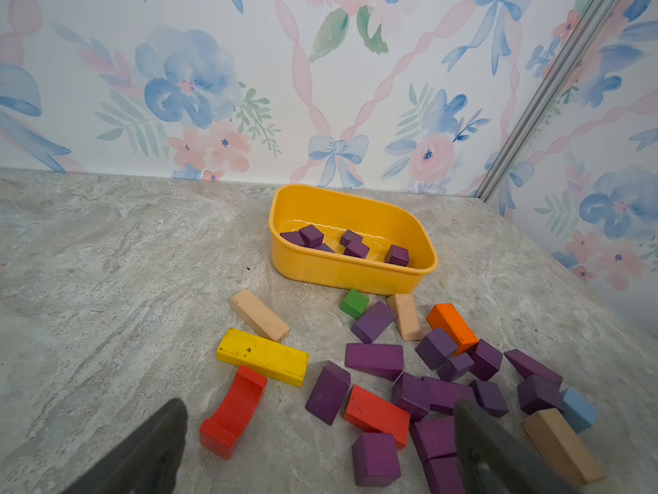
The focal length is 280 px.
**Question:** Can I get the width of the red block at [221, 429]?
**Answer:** A gripper closing on the red block at [221, 429] needs an opening of about 28 millimeters.

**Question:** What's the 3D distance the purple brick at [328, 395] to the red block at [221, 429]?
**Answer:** The distance from the purple brick at [328, 395] to the red block at [221, 429] is 98 millimeters.

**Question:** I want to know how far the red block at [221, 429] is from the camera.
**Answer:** Along the camera's viewing axis, the red block at [221, 429] is 212 millimeters out.

